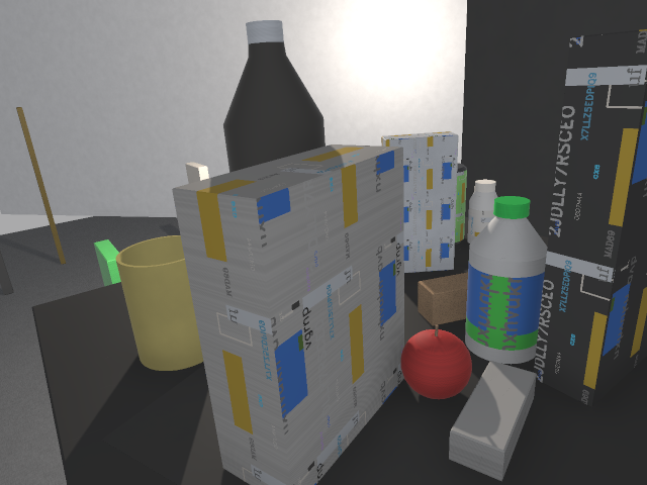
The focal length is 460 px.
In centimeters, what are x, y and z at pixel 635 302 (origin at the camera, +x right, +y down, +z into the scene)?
(25.4, 4.9, 37.3)

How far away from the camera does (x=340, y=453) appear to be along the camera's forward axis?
34.1 cm

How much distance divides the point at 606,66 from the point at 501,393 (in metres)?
0.244

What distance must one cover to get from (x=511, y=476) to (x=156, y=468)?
256mm

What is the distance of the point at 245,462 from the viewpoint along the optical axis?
31.6cm

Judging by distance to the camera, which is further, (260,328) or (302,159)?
(302,159)

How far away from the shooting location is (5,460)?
1.568 metres

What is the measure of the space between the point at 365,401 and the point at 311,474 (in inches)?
2.87

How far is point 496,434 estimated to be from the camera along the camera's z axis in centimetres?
31.6

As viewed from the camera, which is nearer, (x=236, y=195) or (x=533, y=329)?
(x=236, y=195)

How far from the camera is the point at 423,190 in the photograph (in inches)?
23.60

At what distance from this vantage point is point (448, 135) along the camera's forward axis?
0.576 m

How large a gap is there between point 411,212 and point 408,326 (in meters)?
0.170

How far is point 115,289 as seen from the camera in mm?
653

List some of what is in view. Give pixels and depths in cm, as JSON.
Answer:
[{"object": "mug", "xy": [160, 303], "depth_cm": 43.3}, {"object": "box", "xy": [429, 198], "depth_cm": 60.3}, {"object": "bottle", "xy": [481, 207], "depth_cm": 69.6}]

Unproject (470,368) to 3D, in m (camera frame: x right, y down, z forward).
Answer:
(0.122, 0.104, 0.379)

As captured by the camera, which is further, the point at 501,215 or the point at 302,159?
the point at 501,215

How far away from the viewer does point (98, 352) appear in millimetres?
500
